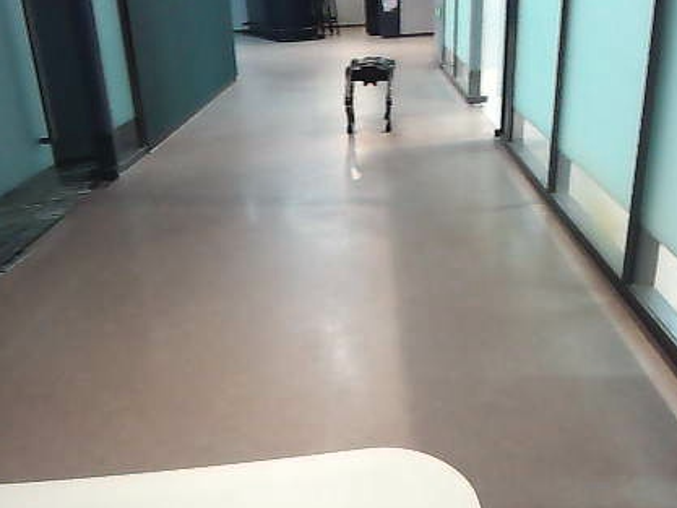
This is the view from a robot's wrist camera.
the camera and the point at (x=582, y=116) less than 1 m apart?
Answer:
no
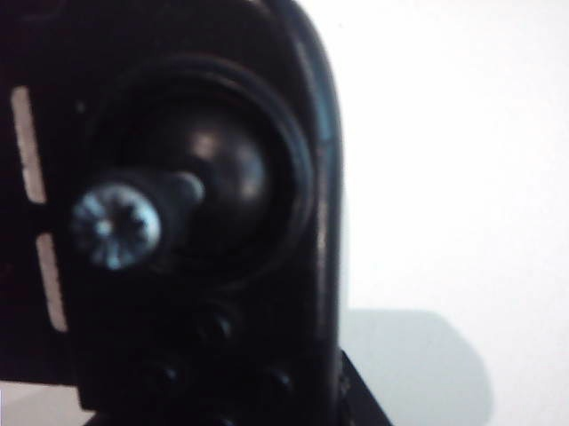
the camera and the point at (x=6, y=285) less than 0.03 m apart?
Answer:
no
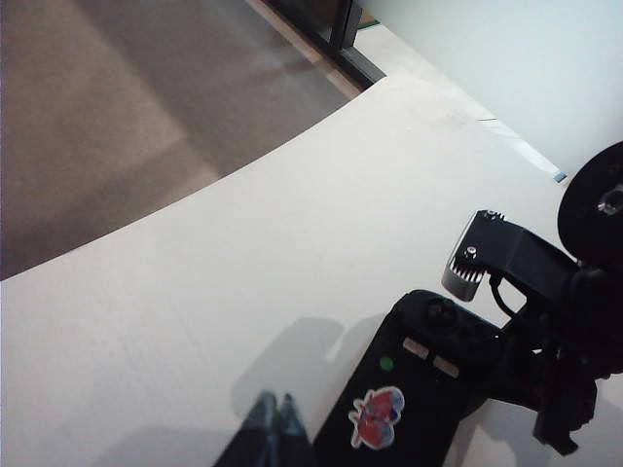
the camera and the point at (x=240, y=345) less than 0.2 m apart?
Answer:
no
